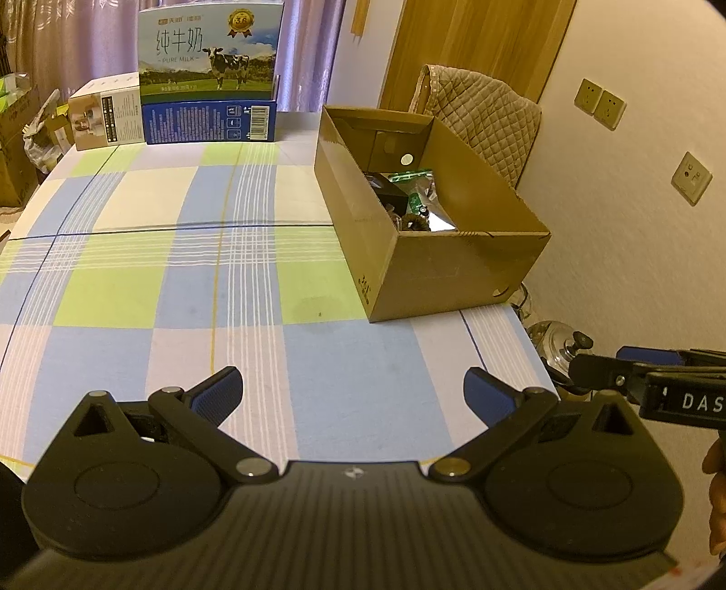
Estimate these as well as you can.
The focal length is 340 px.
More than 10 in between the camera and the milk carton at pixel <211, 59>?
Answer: Yes
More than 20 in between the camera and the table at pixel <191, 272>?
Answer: No
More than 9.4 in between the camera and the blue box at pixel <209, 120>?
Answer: Yes
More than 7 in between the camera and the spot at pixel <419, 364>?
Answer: Yes
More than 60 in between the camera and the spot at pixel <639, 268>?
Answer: No
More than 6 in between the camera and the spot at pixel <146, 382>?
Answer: Yes
